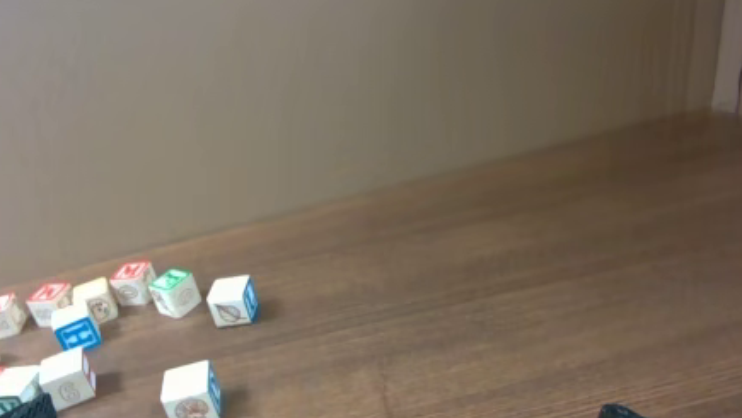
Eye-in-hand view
If the pale cream cube at column 69, row 383 were pushed toward the left edge of the photo, would it get horizontally farther from the blue-lettered cube at column 232, row 297?
(a) yes (b) no
-> (a)
Which way should the blue-lettered cube at column 232, row 297 slide to get closer to the centre of the photo, left or right?
(a) right (b) left
-> (a)
